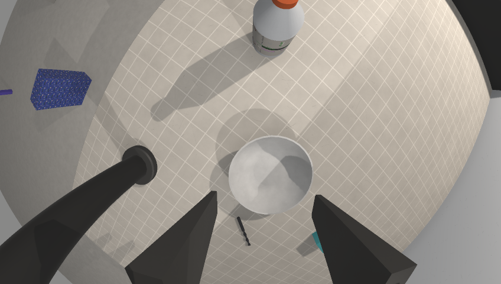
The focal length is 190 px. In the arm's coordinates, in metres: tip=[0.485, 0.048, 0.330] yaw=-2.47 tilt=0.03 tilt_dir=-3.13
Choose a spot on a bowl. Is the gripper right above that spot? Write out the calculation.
Bowl: at (270, 174)
Where the gripper would land: (255, 132)
Gap right in the picture ≈ 0.036 m
Gap up in the picture ≈ -0.087 m
Picture right, in the arm's axes = (cos(yaw), sin(yaw)) = (cos(-2.47), sin(-2.47)) = (-0.783, -0.622)
Picture up, in the arm's axes = (-sin(yaw), cos(yaw)) = (0.622, -0.783)
Move = gap right * picture right + gap up * picture up = 0.036 * (-0.783, -0.622) + (-0.087) * (0.622, -0.783) = (-0.082, 0.046) m
New position = tip + move = (0.485, 0.048) + (-0.082, 0.046) = (0.403, 0.094) m
Distance to move = sqrt((-0.082)^2 + 0.046^2) = 0.094 m
Lined up (within 0.02 m)? 0.094 >= 0.02, so no
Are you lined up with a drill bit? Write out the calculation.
Drill bit: at (243, 229)
Where the gripper would land: (255, 132)
Gap right in the picture ≈ -0.018 m
Gap up in the picture ≈ -0.230 m
Picture right, in the arm's axes = (cos(yaw), sin(yaw)) = (cos(-2.47), sin(-2.47)) = (-0.783, -0.622)
Picture up, in the arm's axes = (-sin(yaw), cos(yaw)) = (0.622, -0.783)
Move = gap right * picture right + gap up * picture up = -0.018 * (-0.783, -0.622) + (-0.230) * (0.622, -0.783) = (-0.129, 0.191) m
New position = tip + move = (0.485, 0.048) + (-0.129, 0.191) = (0.356, 0.239) m
Distance to move = sqrt((-0.129)^2 + 0.191^2) = 0.230 m
Lined up (within 0.02 m)? 0.230 >= 0.02, so no
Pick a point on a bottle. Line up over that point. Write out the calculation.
Bottle: at (275, 25)
Where the gripper would land: (255, 132)
Gap right in the picture ≈ 0.014 m
Gap up in the picture ≈ 0.157 m
Picture right, in the arm's axes = (cos(yaw), sin(yaw)) = (cos(-2.47), sin(-2.47)) = (-0.783, -0.622)
Picture up, in the arm's axes = (-sin(yaw), cos(yaw)) = (0.622, -0.783)
Move = gap right * picture right + gap up * picture up = 0.014 * (-0.783, -0.622) + 0.157 * (0.622, -0.783) = (0.087, -0.132) m
New position = tip + move = (0.485, 0.048) + (0.087, -0.132) = (0.572, -0.084) m
Distance to move = sqrt(0.087^2 + (-0.132)^2) = 0.158 m
Lined up before the move (within 0.02 m)? 0.158 >= 0.02, so no
